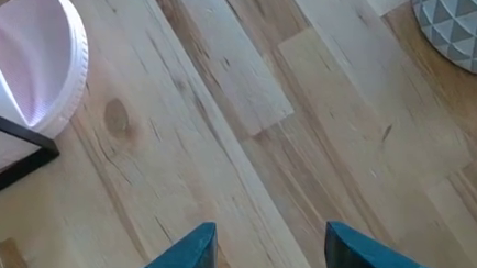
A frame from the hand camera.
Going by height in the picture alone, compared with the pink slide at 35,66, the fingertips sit lower.
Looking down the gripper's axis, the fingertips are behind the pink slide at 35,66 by 14.4 centimetres.
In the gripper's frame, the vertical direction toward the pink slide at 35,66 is up.
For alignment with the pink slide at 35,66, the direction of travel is left.
